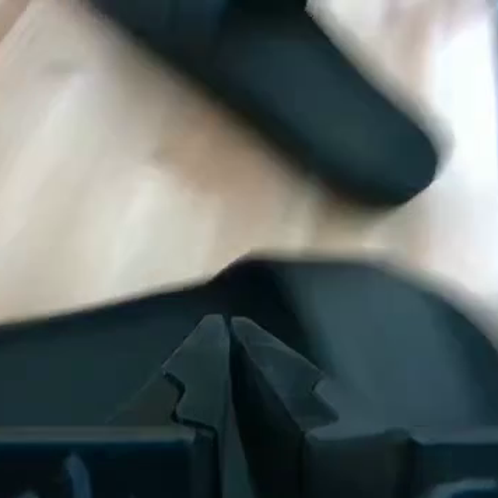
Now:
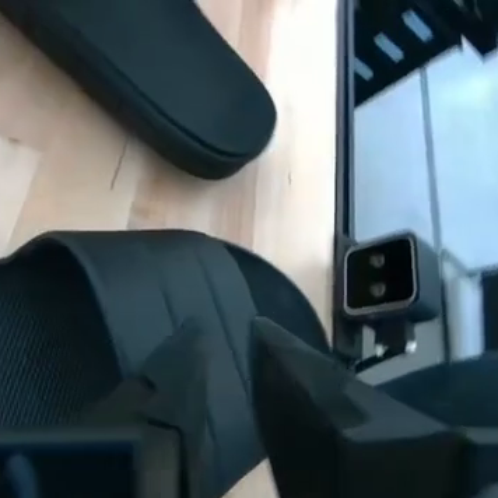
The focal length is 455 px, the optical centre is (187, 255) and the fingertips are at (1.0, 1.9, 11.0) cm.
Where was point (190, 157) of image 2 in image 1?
[361, 188]
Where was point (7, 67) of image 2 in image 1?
[197, 127]
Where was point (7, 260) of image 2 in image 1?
[208, 282]
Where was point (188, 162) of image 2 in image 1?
[358, 194]
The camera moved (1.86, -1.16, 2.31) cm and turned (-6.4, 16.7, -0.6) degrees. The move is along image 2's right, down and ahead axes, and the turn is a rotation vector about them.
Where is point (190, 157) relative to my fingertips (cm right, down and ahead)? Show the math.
Match in image 1: (361, 188)
Lens distortion: small
Without the rotation = (361, 188) rotated by (6.4, -16.7, 0.6) degrees = (224, 142)
Disparity in x = 224 - 190 = 34 px
Pixels from centre = 224 - 187 = 37 px
Depth = (focal length * move right - pixels from centre * move ahead) / disparity = (455 * 1.86 - 37 * 2.31) / 34 = (846.3 - 85.47) / 34 = 760.83 / 34 = 22.4 cm
Right of the camera = (x - centre x) * depth / focal length = (190 - 187) * 22.4 / 455 = 0.1 cm
Down from the camera = (y - centre y) * depth / focal length = (157 - 255) * 22.4 / 455 = -4.8 cm
From the fingertips = (right, down, depth) - fingertips = (0.1, -4.8, 22.4) - (1.0, 1.9, 11.0) = (-0.9, -6.7, 11.4) cm
Would the fingertips close on that exact spot? no
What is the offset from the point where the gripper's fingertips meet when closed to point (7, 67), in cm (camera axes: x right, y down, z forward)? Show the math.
Match in image 1: (197, 127)
Lens distortion: small
Without the rotation = (197, 127) rotated by (6.4, -16.7, 0.6) degrees = (61, 63)
Disparity in x = 61 - 7 = 54 px
Pixels from centre = 61 - 187 = -126 px
Depth = (focal length * move right - pixels from centre * move ahead) / disparity = (455 * 1.86 - (-126) * 2.31) / 54 = (846.3 - (-291.06)) / 54 = 1137.36 / 54 = 21.1 cm
Right of the camera = (x - centre x) * depth / focal length = (7 - 187) * 21.1 / 455 = -8.3 cm
Down from the camera = (y - centre y) * depth / focal length = (67 - 255) * 21.1 / 455 = -8.7 cm
From the fingertips = (right, down, depth) - fingertips = (-8.3, -8.7, 21.1) - (1.0, 1.9, 11.0) = (-9.3, -10.6, 10.1) cm
Would the fingertips close on that exact spot? no
